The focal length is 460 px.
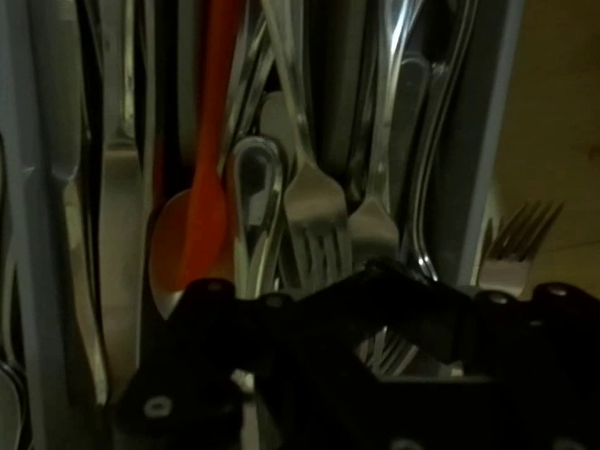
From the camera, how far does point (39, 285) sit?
0.632 feet

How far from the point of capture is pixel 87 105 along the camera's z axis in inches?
7.07

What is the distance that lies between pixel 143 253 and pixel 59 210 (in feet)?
0.13

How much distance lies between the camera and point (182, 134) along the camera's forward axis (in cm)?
18.5

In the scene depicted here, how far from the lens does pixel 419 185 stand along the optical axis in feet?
0.69

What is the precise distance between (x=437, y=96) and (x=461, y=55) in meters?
0.02

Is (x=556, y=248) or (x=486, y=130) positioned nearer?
(x=486, y=130)

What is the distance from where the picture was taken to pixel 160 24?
0.551ft

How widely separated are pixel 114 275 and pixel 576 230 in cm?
23.4

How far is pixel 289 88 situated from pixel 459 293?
0.11m

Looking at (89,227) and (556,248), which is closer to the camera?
(89,227)

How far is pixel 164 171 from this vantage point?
191mm

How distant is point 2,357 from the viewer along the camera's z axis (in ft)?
0.71

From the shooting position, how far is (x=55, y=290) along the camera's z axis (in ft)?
0.66

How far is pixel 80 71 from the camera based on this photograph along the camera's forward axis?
0.17 metres

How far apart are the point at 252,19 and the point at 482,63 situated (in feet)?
0.31

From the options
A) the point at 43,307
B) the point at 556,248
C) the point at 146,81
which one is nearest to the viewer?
the point at 146,81

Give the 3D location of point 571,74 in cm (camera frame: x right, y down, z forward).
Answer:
(13.0, -7.2, 22.4)

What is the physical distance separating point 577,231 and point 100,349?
24.9cm

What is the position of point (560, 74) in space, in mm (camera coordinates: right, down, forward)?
(125, -72, 223)

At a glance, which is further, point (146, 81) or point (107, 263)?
point (107, 263)

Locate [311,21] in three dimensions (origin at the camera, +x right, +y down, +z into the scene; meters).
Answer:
(0.005, -0.084, 0.189)

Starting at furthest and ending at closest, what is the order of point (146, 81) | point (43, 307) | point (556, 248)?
point (556, 248), point (43, 307), point (146, 81)
